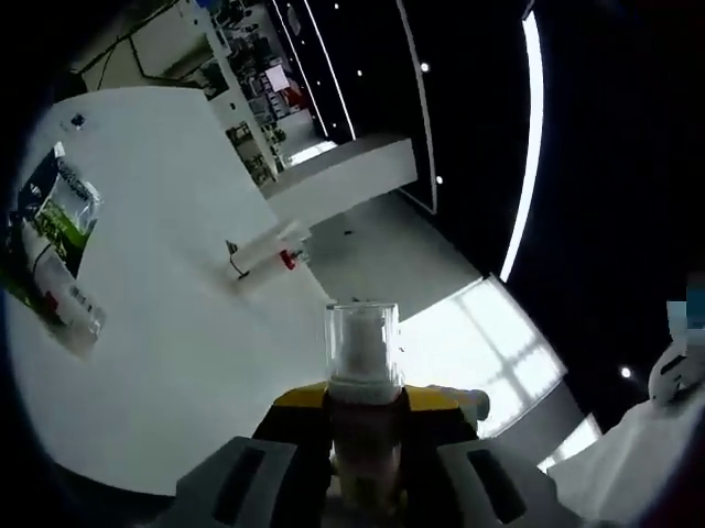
How far is the spot at (501,331) from where the picture was taken, in metres? No need to be exact.

2.5

How far is the spot at (273,189) from where the picture was taken, in metres? No need to be exact.

2.6

How far is the spot at (402,403) from where the picture was taken, in metres? No need to be exact.

0.1

How far is the spot at (458,321) from where the picture was taken, in metres? No need to be exact.

2.7

How far is the spot at (534,426) from where the picture was taken, in metres? No need to be exact.

1.7

How far is the spot at (364,275) from where the picture was taken, in metres? No need to be exact.

3.3

distance the spot at (501,331) and the spot at (402,403)
(in metres) No need to be exact.

3.0

What distance separates the spot at (242,421) from the camera, in metres? No need to be exact.

0.2

